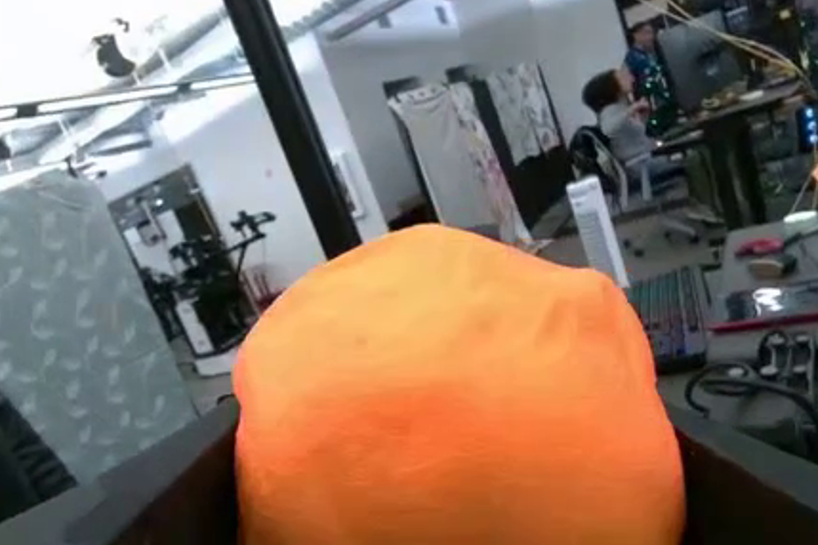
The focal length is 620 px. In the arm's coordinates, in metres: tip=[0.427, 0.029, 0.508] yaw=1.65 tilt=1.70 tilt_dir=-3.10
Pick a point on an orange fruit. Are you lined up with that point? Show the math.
Orange fruit: at (454, 465)
Where the gripper would land, going straight down: (452, 420)
Offset right in the picture ≈ 0.000 m
Offset up in the picture ≈ -0.031 m
Picture right, in the arm's axes = (cos(yaw), sin(yaw)) = (cos(1.65), sin(1.65)) = (-0.079, 0.997)
Picture up, in the arm's axes = (-sin(yaw), cos(yaw)) = (-0.997, -0.079)
Move = offset right · picture right + offset up · picture up = 0.000 · (-0.079, 0.997) + (-0.031) · (-0.997, -0.079) = (0.031, 0.002) m
New position = tip + move = (0.427, 0.029) + (0.031, 0.002) = (0.458, 0.031) m
Distance to move = √(0.031² + 0.002²) = 0.031 m
Lined up (within 0.02 m)? 0.031 ≥ 0.02, so no
